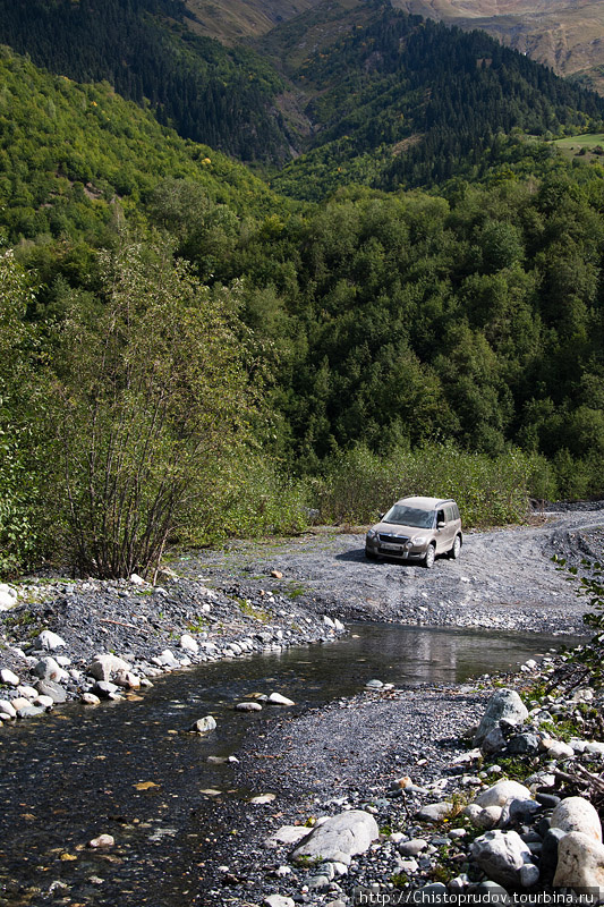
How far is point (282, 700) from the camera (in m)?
9.570
